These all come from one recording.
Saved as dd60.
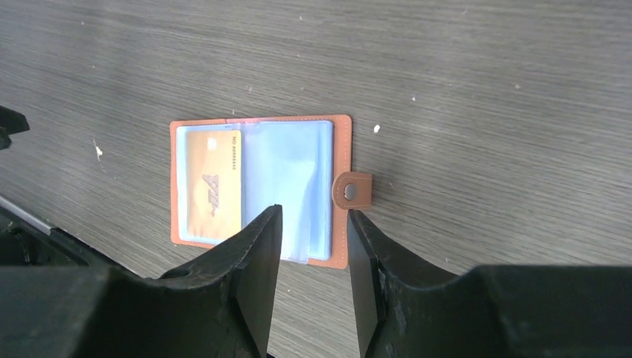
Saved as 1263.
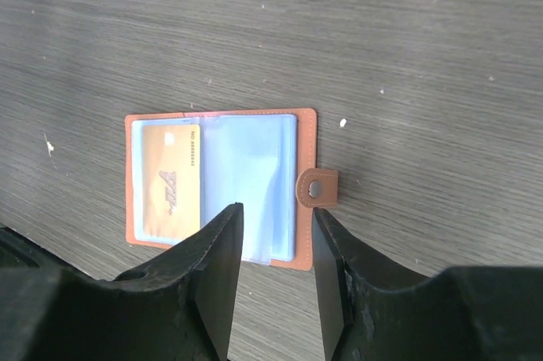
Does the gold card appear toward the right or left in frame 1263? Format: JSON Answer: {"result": "left"}
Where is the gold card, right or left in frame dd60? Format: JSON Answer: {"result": "left"}
